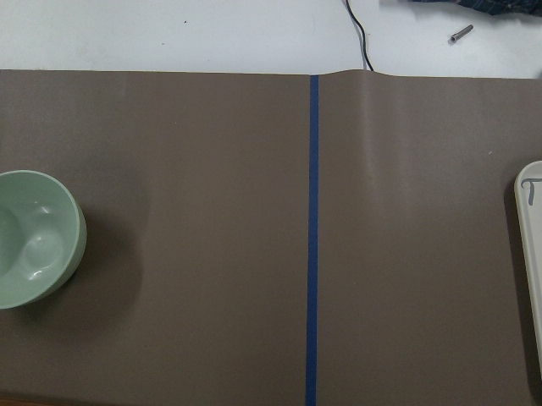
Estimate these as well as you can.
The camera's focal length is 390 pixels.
A straight line from the surface at (439, 217) to the surface at (183, 24) would be 49 cm long.
Between the surface at (6, 147) and the surface at (92, 348), the one more in the foreground is the surface at (92, 348).
Seen from the camera, the surface at (408, 59) lies at a depth of 60 cm.
The surface at (439, 217) lies at roughly 42 cm from the camera.
